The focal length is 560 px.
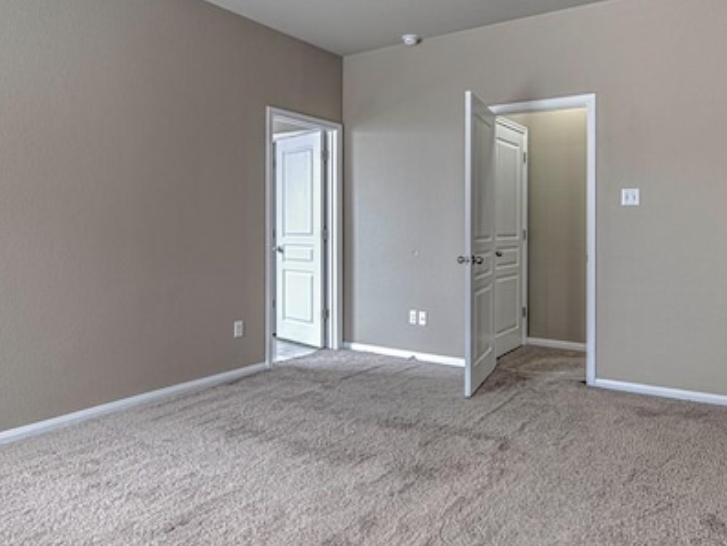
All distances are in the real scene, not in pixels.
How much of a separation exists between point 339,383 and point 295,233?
1.90m

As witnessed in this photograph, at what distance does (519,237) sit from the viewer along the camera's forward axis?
5.23m

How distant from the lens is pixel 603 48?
375 centimetres

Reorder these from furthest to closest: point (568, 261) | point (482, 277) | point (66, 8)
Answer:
point (568, 261)
point (482, 277)
point (66, 8)

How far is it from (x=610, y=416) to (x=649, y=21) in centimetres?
262

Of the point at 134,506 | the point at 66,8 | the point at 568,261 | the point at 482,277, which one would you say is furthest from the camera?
the point at 568,261

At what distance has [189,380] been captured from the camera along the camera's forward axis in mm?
4075

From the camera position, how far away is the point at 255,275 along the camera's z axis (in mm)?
4522

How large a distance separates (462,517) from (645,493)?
0.81 meters

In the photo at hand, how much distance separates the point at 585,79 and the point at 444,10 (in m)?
1.15

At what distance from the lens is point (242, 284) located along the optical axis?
14.5 ft

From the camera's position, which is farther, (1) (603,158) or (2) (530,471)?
(1) (603,158)

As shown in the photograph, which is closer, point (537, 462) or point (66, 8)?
point (537, 462)

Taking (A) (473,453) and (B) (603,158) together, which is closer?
(A) (473,453)

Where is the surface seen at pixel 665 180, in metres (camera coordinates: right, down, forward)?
(2.03, -0.62, 3.54)

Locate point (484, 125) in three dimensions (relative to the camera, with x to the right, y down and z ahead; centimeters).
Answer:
(89, -108, 399)

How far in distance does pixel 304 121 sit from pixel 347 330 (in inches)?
76.3

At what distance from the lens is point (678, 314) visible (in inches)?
139

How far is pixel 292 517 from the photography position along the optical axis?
227cm

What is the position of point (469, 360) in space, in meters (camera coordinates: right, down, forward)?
(0.71, 0.57, 3.67)

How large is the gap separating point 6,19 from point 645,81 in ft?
12.5

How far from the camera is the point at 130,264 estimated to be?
12.1 feet

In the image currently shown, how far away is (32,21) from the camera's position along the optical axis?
317cm
